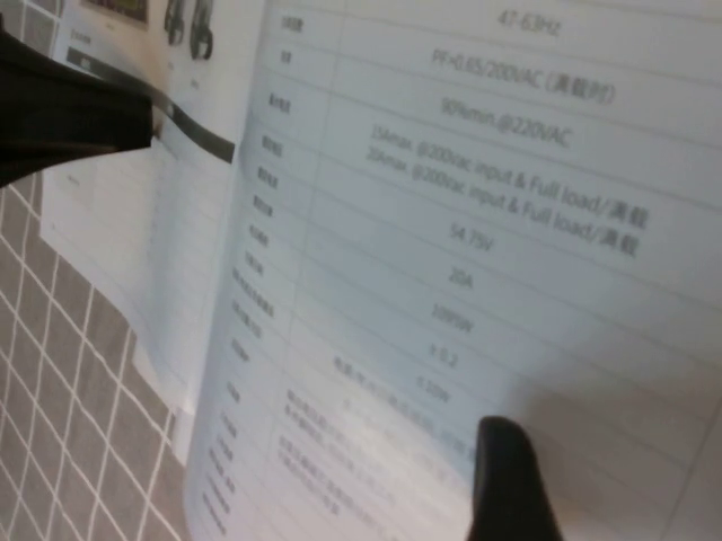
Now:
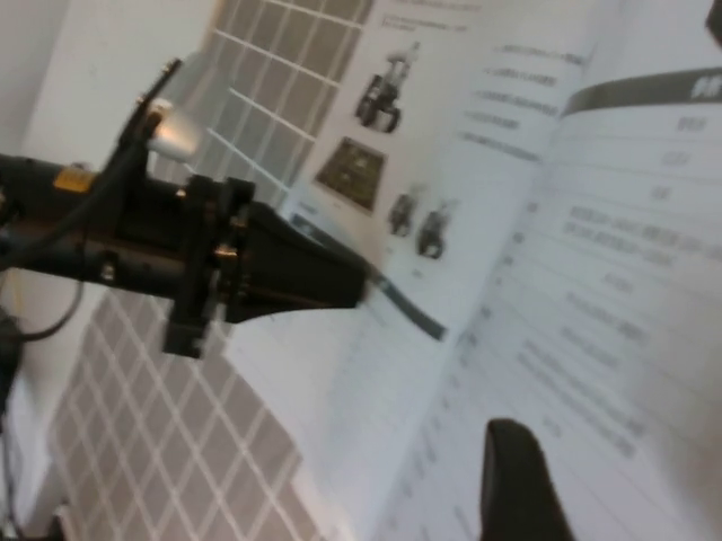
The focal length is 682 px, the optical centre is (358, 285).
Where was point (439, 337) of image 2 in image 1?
[230, 157]
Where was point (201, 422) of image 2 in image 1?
[41, 318]
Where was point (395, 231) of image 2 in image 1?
[172, 40]
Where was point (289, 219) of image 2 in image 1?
[68, 57]
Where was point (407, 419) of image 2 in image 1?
[216, 264]
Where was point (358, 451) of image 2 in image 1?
[179, 312]
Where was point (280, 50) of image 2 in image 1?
out of view
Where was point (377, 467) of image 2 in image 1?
[198, 325]
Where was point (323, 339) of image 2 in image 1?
[127, 194]
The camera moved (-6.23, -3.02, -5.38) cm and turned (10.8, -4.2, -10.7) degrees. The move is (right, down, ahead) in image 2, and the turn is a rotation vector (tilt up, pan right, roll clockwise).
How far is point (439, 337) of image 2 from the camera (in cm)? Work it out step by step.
Match in image 1: (230, 157)
Lens distortion: small
With the camera's turn undone = (230, 157) rotated by (-10.8, 4.2, 10.7) degrees = (296, 271)
Disparity in x = 296 - 439 = -143 px
Pixels from centre = 296 - 358 = -62 px
Depth = (focal length · move right - pixels from centre · move ahead) / disparity = (682 · (-6.23) - (-62) · (-5.38)) / (-143) = (-4248.86 - 333.56) / (-143) = -4582.42 / (-143) = 32.0 cm
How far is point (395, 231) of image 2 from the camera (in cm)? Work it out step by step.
Match in image 1: (172, 40)
Lens distortion: small
With the camera's turn undone = (172, 40) rotated by (-10.8, 4.2, 10.7) degrees = (266, 156)
Disparity in x = 266 - 395 = -129 px
Pixels from centre = 266 - 358 = -92 px
Depth = (focal length · move right - pixels from centre · move ahead) / disparity = (682 · (-6.23) - (-92) · (-5.38)) / (-129) = (-4248.86 - 494.96) / (-129) = -4743.82 / (-129) = 36.8 cm
